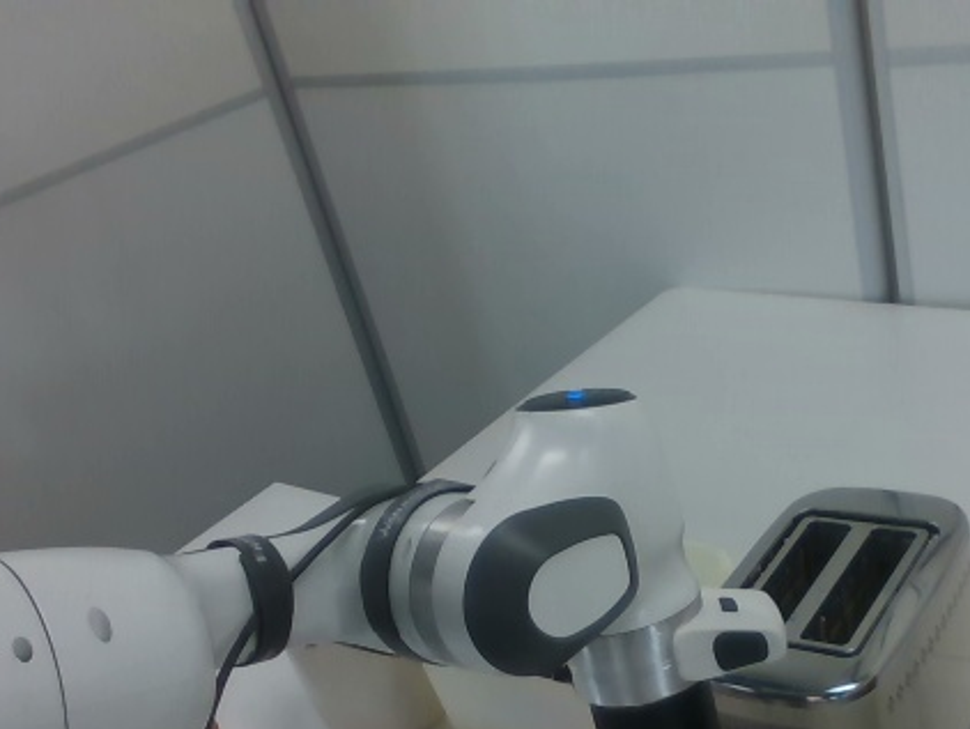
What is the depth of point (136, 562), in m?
0.577
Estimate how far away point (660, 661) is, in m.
0.792
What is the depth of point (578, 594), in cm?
71.8
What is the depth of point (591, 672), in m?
0.801
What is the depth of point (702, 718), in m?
0.826
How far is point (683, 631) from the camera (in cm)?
79.2
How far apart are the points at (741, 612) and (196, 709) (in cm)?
34.2
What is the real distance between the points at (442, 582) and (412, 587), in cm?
2.4
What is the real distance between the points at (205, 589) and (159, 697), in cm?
14.2
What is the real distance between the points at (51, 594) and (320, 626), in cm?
23.2
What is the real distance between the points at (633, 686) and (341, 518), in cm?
18.9
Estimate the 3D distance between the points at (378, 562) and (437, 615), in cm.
5.5
